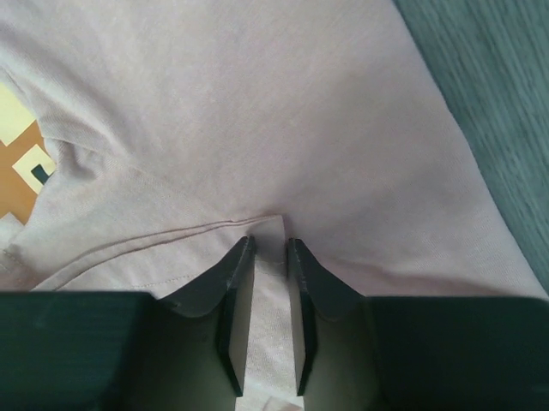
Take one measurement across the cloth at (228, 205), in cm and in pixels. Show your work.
Real size ~ 20.5 cm
Edges: (35, 205), (494, 205)
Apparent size = 494 - 35 = 459 px
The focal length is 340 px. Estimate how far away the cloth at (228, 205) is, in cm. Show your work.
Depth = focal length * real size / apparent size = 340 * 20.5 / 459 = 15.2 cm
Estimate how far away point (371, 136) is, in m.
0.132
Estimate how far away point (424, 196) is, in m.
0.140
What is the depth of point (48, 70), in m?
0.137
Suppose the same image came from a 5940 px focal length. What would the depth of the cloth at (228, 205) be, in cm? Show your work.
Depth = focal length * real size / apparent size = 5940 * 20.5 / 459 = 265.3 cm
